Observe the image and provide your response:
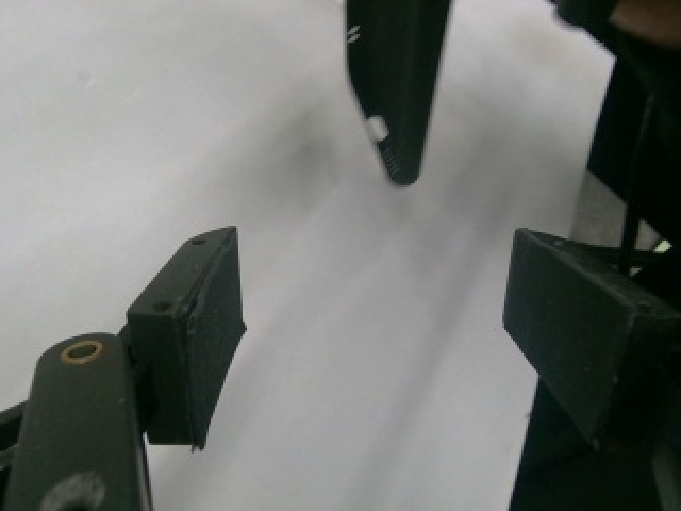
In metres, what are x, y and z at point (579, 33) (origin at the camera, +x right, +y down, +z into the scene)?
(0.225, -0.209, 0.437)

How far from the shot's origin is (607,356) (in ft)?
0.255

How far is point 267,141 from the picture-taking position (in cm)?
22.1

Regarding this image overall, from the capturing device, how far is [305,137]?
23.3 cm

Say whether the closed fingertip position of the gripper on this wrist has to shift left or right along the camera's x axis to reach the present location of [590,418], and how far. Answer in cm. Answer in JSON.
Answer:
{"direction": "right", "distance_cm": 3.7}

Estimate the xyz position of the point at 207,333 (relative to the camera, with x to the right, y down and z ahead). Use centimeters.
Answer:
(-2.3, 1.4, 8.1)

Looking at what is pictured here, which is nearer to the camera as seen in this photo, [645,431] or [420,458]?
[645,431]

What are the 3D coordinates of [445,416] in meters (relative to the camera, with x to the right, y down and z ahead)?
(0.044, 0.068, 0.196)

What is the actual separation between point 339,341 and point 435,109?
0.566 ft

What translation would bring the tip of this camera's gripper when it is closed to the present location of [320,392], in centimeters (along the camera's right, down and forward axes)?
(-1.5, 5.1, 6.5)

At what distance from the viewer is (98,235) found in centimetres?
16.6

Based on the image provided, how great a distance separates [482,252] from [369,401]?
0.111 metres

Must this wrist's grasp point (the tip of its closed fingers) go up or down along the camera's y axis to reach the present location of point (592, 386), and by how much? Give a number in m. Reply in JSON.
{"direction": "down", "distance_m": 0.021}

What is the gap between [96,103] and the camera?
0.191 m

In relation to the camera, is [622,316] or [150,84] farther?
[150,84]

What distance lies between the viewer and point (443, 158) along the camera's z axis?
27.3 centimetres

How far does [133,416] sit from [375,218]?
182 millimetres

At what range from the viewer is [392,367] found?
19.6 centimetres

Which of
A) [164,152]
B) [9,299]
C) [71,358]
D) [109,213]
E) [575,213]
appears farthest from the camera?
[575,213]

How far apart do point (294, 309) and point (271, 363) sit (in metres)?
0.024

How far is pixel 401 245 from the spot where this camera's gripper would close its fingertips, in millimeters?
119

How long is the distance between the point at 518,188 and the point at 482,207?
41 millimetres

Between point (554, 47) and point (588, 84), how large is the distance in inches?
1.68

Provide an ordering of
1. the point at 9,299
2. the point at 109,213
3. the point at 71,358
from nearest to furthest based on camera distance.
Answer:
the point at 71,358 < the point at 9,299 < the point at 109,213

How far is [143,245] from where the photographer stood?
0.563 feet

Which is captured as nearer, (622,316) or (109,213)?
(622,316)

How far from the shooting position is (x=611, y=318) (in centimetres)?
7.7
